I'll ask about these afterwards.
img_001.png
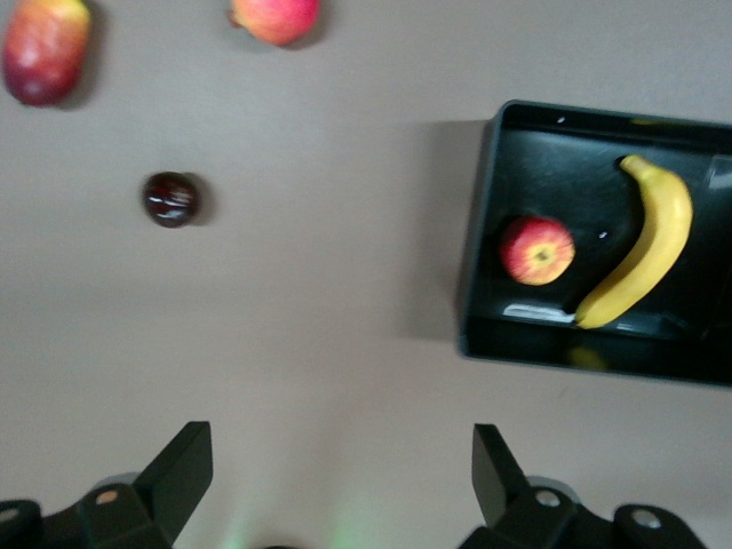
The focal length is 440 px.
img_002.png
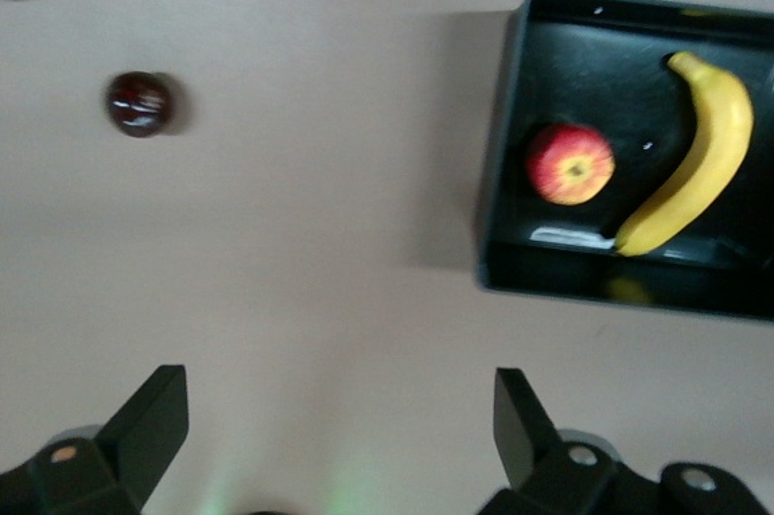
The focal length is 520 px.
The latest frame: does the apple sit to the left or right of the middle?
Right.

